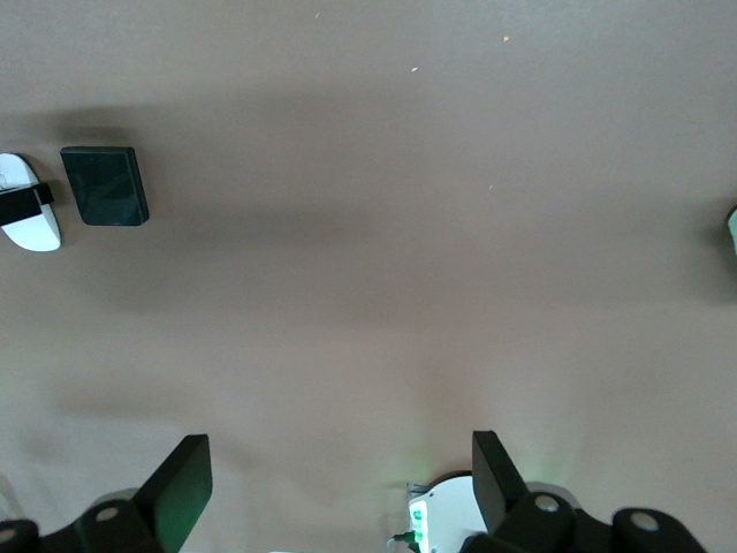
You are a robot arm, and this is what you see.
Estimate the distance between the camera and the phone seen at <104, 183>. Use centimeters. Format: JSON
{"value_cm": 46.7}
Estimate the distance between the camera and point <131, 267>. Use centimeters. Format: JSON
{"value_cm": 53.4}
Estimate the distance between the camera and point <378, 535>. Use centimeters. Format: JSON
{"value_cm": 74.9}
